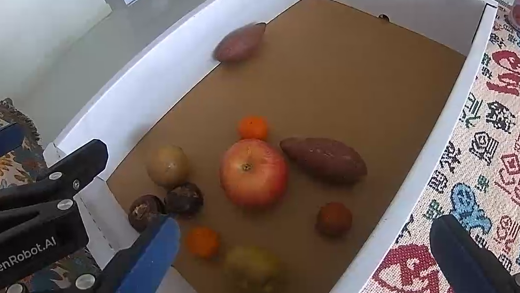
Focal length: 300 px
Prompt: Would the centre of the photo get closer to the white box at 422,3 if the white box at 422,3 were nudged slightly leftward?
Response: Yes.

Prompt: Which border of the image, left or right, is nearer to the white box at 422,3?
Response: Right.

